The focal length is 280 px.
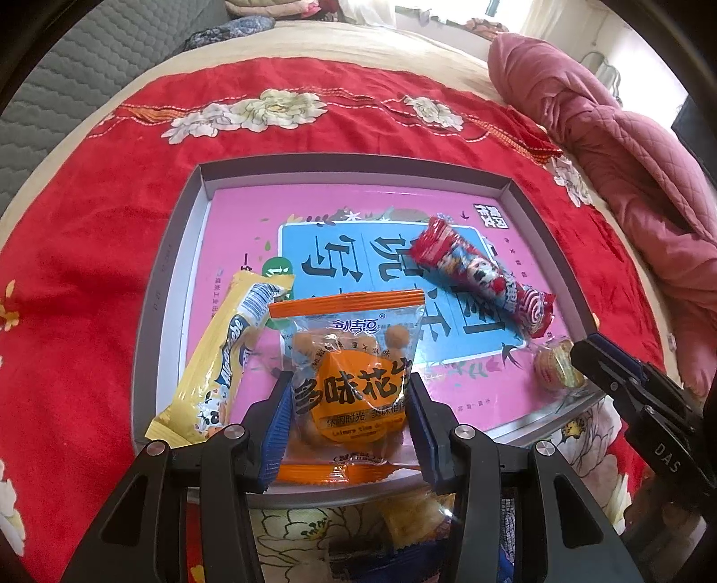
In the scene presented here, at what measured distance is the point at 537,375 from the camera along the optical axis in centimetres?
16.0

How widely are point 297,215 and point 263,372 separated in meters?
0.12

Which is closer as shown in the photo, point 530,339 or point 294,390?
point 294,390

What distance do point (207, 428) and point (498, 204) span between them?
307 millimetres

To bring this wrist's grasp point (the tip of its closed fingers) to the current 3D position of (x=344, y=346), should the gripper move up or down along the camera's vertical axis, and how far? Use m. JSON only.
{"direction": "up", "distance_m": 0.019}

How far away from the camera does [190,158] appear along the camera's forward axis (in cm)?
21.1

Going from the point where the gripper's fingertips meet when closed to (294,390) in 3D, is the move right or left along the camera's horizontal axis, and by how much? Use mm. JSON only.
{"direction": "left", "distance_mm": 23}

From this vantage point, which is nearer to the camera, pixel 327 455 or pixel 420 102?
pixel 327 455

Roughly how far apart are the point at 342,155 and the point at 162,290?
167mm

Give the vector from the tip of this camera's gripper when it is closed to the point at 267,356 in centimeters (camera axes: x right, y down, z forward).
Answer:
(-4.7, -0.8, 1.5)

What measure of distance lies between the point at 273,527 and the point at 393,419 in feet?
0.27

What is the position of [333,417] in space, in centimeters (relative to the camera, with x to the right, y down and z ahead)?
(-0.7, 4.2, 9.9)

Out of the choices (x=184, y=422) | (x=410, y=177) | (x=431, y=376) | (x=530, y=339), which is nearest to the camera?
(x=184, y=422)

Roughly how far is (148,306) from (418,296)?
0.459ft

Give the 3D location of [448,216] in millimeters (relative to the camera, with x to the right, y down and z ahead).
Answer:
(84, -80, 225)

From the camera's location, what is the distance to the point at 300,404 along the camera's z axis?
10.5cm

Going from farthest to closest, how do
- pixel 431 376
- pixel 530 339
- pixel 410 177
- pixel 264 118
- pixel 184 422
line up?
pixel 264 118, pixel 410 177, pixel 530 339, pixel 431 376, pixel 184 422

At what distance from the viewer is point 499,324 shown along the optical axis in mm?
179

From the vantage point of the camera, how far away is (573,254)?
0.748 ft

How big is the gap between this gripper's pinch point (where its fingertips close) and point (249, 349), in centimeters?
5.6

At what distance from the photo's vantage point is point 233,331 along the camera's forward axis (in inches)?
4.70

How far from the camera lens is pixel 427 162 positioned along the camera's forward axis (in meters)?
0.22

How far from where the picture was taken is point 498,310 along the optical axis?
18.5 cm

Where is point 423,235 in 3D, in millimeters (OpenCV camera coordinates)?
(48, -49, 181)

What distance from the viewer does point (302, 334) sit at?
0.11 m

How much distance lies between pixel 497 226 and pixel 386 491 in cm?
24.0
